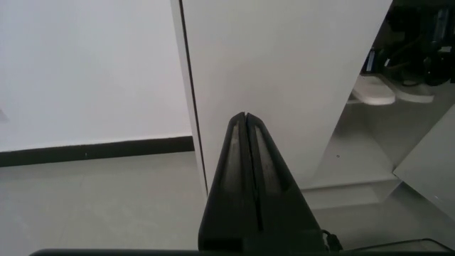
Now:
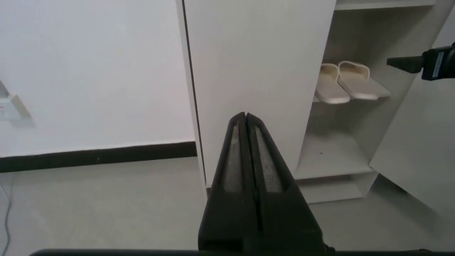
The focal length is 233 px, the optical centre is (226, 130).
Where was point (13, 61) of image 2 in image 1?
out of view
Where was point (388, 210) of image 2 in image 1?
[408, 219]
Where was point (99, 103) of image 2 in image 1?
[80, 94]
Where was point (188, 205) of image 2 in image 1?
[186, 210]
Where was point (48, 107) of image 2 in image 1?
[20, 99]
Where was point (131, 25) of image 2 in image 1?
out of view
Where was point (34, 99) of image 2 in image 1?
[1, 89]
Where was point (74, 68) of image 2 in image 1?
[44, 53]
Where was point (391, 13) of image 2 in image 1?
out of view
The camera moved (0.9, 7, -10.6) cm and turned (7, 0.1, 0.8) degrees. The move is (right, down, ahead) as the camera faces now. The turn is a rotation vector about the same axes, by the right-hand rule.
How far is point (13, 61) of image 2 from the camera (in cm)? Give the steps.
In image 1: out of view, so can't triangulate
Depth ~ 63.1 cm
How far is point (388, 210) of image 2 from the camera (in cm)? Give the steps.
In image 1: (408, 219)
Lens distortion: small
Without the rotation = (408, 219) rotated by (-7, -0.1, -0.8) degrees = (419, 250)
Parallax in y = 250 - 210 = 40 px
Pixels from centre = 250 - 130 = 120 px
Depth = (focal length * move down - pixels from centre * move ahead) / parallax = (233 * 7 - 120 * (-10.6)) / 40 = (1631 - (-1272)) / 40 = 2903 / 40 = 72.6 cm
